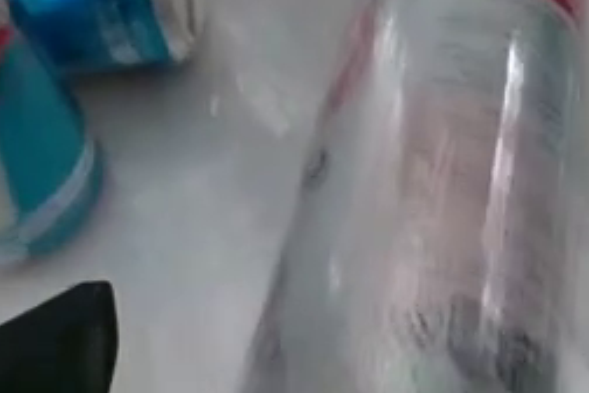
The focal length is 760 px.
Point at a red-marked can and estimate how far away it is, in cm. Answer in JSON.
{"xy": [447, 302], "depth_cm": 12.0}
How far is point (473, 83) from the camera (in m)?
0.144
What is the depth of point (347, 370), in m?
0.117
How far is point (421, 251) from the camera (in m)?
0.125
